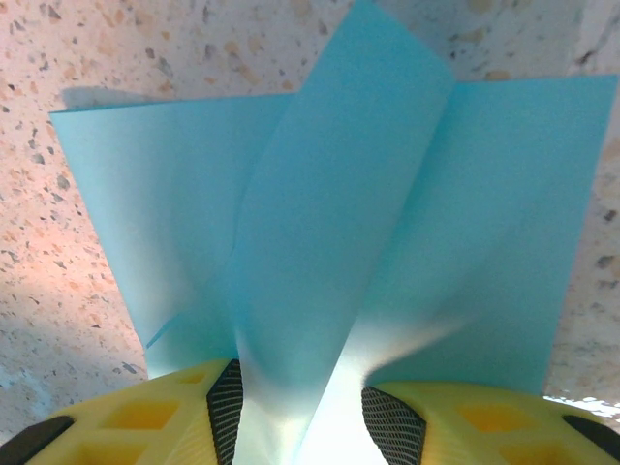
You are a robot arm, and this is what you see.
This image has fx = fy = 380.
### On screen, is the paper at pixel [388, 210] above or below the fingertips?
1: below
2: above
2

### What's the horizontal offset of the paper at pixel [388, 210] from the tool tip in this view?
1.2 cm right

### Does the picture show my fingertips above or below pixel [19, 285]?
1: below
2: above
1

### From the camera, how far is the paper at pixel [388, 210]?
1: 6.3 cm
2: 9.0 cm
1

